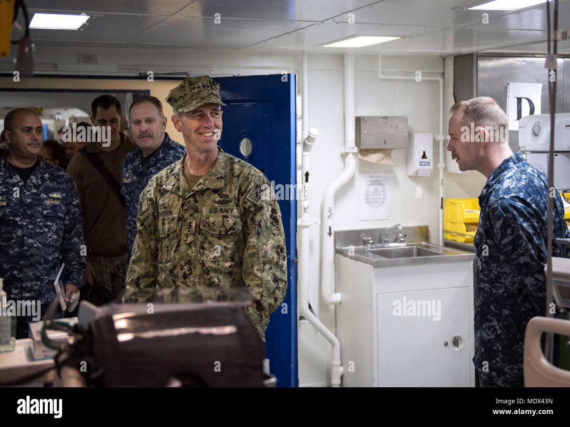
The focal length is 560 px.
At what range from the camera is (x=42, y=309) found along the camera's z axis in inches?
118

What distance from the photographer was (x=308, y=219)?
408 cm

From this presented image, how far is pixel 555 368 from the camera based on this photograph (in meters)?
1.44

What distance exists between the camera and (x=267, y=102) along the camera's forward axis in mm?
3488

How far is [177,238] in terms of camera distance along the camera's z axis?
228 centimetres

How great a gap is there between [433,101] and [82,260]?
2.93 metres

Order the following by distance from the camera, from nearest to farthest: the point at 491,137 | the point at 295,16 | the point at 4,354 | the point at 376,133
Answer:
the point at 4,354, the point at 491,137, the point at 295,16, the point at 376,133

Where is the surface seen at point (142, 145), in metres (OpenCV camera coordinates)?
(-0.79, -0.38, 3.12)

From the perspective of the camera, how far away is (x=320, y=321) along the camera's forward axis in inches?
171

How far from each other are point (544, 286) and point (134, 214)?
6.79ft

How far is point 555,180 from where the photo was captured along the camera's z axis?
3.60m

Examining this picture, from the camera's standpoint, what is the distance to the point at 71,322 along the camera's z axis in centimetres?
192

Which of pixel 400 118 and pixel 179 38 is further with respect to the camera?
pixel 400 118

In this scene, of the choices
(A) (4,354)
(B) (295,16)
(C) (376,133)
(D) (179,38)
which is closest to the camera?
(A) (4,354)

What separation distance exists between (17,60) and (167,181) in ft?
3.72

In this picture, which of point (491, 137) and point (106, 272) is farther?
point (106, 272)

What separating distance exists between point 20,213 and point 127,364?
222 centimetres

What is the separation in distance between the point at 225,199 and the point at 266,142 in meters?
1.32

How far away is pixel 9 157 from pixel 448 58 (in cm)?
323

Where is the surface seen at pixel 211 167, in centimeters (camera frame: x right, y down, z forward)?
(-30, -19, 231)

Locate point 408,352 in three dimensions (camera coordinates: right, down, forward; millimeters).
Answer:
(854, 967, 3893)

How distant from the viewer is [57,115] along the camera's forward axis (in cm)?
434

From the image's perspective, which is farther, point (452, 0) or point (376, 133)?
point (376, 133)
